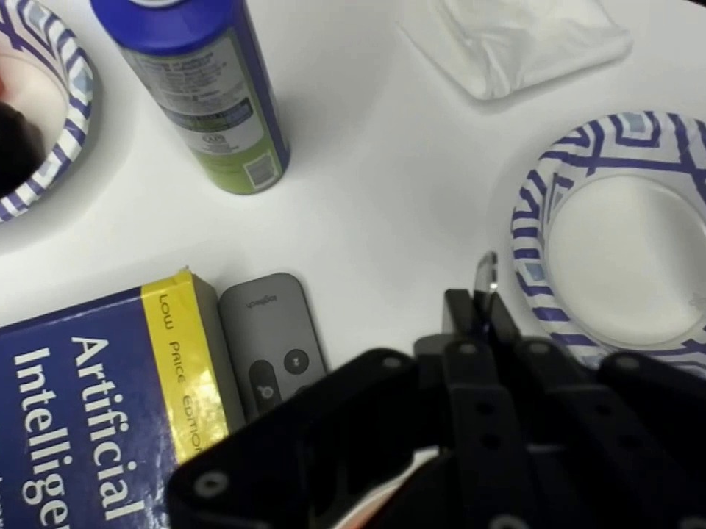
How much distance separates the camera from pixel (x=84, y=395)? Use centimetres.
Answer: 24.7 cm
Is pixel (x=298, y=150) further away from the camera than pixel (x=573, y=347)?
Answer: Yes
Which one is deeper in the image, pixel (x=461, y=383) or pixel (x=370, y=40)?
Answer: Pixel (x=370, y=40)
What depth would a depth sensor at the camera report for pixel (x=163, y=119)? Use centimetres.
Answer: 32.6 cm
What's the straight distance from pixel (x=12, y=69) over to pixel (x=370, y=40)? Use centimetres.
Answer: 21.3 cm
Can you tell how far pixel (x=12, y=69) is from the camera? Use centimetres.
Answer: 32.8 cm
